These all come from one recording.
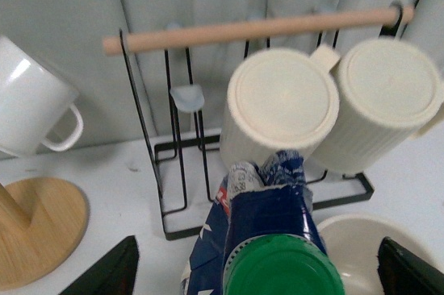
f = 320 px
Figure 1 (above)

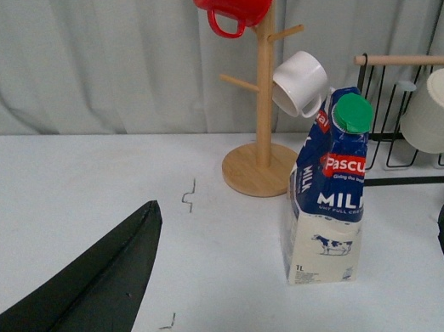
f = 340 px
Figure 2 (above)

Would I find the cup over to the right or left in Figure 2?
right

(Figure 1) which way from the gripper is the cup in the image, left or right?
left

